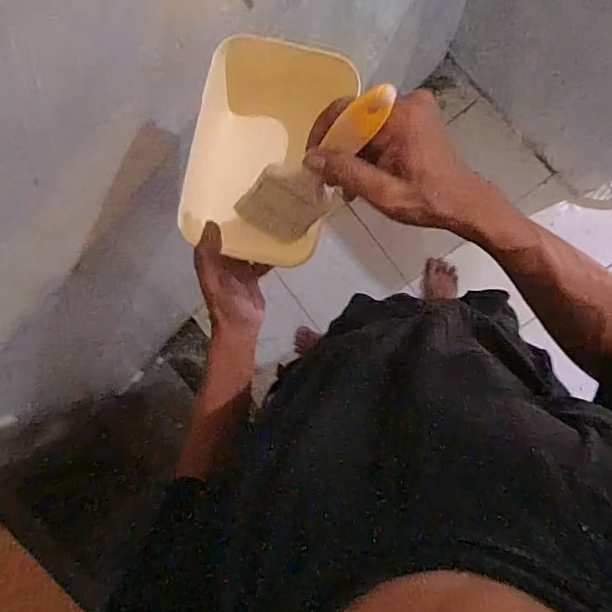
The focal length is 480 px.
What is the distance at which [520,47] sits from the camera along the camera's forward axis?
1.019 meters

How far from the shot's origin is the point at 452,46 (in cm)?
120.6

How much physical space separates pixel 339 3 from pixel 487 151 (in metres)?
0.824

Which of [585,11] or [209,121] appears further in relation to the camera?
[585,11]

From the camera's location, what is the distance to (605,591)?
380 mm

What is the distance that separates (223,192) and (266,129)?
84 millimetres

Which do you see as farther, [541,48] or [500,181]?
[500,181]

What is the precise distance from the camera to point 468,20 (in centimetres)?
111.9

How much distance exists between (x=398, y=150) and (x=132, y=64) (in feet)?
0.979

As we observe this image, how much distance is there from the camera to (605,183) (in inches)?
48.82

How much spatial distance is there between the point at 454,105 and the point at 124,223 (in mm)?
1024

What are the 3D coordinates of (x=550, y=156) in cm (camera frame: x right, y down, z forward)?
(63.2, -38.6, 124.5)

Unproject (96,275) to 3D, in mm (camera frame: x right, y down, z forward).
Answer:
(-293, -42, 675)

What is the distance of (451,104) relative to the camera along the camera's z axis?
1.323 meters

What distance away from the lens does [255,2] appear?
20.30 inches

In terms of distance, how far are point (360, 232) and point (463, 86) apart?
46.6cm

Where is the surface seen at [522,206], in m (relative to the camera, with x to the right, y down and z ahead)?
(0.608, -0.278, 1.354)

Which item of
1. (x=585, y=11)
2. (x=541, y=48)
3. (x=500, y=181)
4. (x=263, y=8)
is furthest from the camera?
(x=500, y=181)

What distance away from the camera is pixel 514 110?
1219mm

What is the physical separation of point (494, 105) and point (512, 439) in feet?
3.535

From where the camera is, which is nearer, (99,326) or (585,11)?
(99,326)

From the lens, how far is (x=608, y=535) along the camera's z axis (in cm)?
38.9

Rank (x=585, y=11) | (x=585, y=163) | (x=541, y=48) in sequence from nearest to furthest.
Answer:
(x=585, y=11)
(x=541, y=48)
(x=585, y=163)
